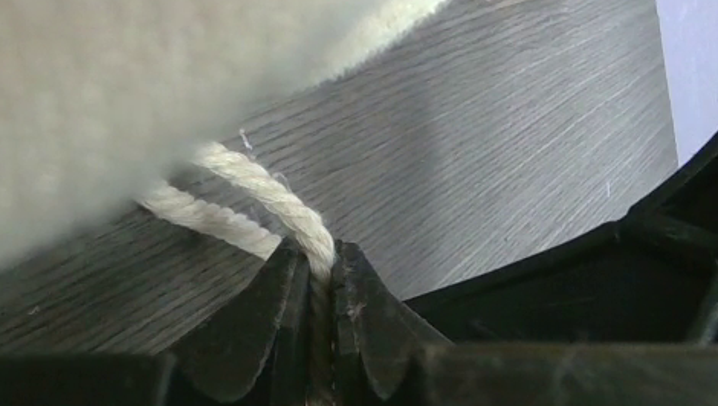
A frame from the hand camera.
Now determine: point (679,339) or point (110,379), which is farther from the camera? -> point (679,339)
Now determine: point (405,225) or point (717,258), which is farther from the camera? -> point (405,225)
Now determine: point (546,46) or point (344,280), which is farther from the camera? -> point (546,46)
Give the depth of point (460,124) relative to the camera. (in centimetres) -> ~24.3 cm
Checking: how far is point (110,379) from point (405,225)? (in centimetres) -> ~18.2 cm
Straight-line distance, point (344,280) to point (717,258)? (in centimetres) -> ~7.6 cm
